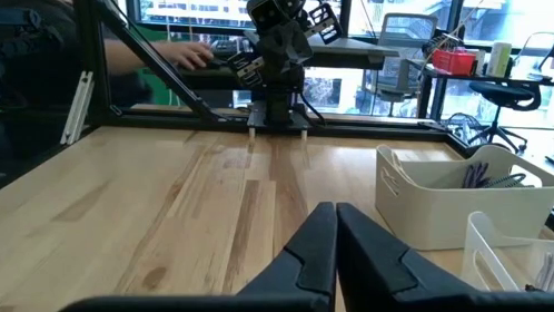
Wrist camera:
What depth does the camera see the surface at (236, 210) at?
A: 163.2 cm
B: 303.3 cm
C: 47.3 cm
D: 87.8 cm
-> C
What depth does the camera see the surface at (268, 134) at?
A: 49.9 cm
B: 76.0 cm
-> B
What depth does the camera see the surface at (101, 205) at?
A: 85.8 cm
B: 285.3 cm
C: 47.0 cm
D: 156.4 cm
-> C
